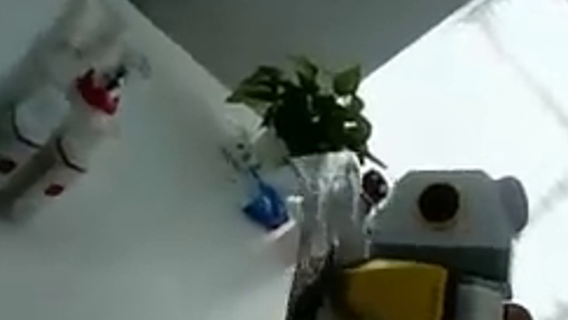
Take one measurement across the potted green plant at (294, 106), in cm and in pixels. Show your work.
True size ≈ 29.6 cm
Endpoints: (246, 105), (363, 109)
Apparent size = √((363 - 246)² + (109 - 105)²) = 117 px
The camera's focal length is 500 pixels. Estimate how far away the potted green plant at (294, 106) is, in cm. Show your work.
Depth = focal length · true size / apparent size = 500 · 29.6 / 117 = 126.5 cm
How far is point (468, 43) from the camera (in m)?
2.596
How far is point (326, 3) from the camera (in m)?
2.856
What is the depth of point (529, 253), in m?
2.203
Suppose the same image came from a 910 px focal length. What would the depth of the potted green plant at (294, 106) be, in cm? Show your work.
Depth = focal length · true size / apparent size = 910 · 29.6 / 117 = 230.2 cm
